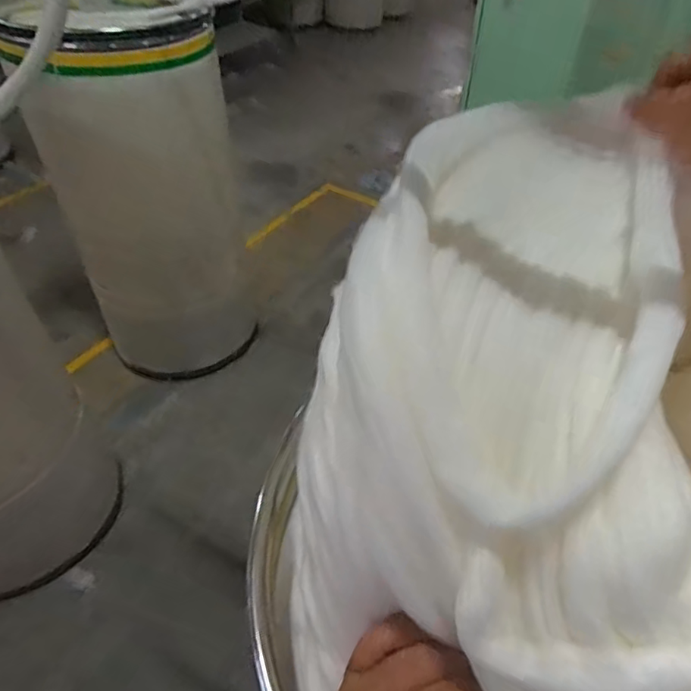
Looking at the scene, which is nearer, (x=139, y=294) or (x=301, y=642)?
(x=301, y=642)

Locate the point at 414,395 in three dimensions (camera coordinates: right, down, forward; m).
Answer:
(0.031, 0.021, 0.235)

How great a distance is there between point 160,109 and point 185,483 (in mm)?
1005

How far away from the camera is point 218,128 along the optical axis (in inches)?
62.97

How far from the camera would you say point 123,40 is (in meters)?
1.315

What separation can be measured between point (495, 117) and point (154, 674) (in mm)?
1451

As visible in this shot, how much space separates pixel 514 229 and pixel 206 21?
1.401 meters

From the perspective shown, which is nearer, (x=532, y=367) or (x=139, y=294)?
(x=532, y=367)

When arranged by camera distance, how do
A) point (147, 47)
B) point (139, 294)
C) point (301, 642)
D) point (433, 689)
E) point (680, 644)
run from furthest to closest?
point (139, 294) > point (147, 47) > point (301, 642) > point (433, 689) > point (680, 644)

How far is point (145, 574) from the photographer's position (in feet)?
4.808

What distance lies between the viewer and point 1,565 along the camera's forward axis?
4.546 feet

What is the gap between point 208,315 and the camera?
1892 mm

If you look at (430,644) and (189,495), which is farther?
(189,495)

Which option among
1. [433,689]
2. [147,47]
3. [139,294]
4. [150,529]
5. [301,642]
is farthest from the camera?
[139,294]

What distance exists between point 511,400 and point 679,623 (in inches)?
3.98

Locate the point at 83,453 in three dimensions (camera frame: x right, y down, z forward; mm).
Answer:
(-616, 256, 1382)

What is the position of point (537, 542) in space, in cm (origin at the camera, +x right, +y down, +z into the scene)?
(7.8, 7.9, 21.4)

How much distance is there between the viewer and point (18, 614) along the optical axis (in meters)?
1.416

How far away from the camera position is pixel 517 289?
260 millimetres

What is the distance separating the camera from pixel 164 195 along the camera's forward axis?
1.674 meters

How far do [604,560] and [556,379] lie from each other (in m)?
0.076

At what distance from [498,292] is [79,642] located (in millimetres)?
1515

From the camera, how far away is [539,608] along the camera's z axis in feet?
0.697
